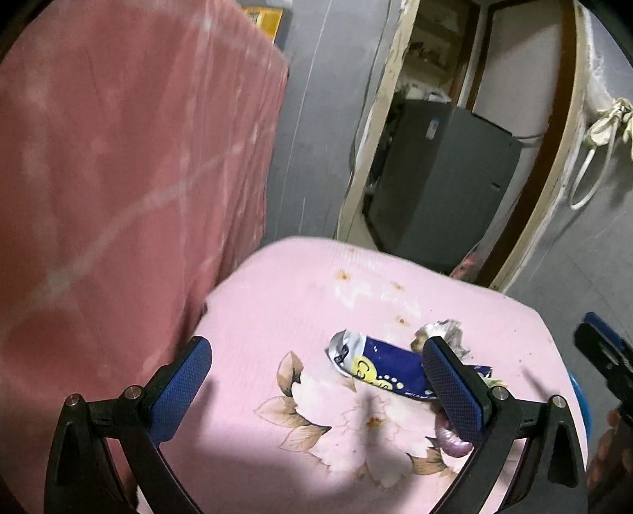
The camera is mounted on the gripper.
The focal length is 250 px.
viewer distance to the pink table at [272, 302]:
21 cm
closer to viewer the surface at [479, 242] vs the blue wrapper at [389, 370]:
the blue wrapper at [389, 370]
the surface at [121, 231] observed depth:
9 cm
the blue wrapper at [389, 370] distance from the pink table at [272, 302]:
11 cm
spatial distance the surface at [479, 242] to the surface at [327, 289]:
121 cm
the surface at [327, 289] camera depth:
23 cm
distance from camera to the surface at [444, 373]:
8 cm
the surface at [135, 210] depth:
10 cm
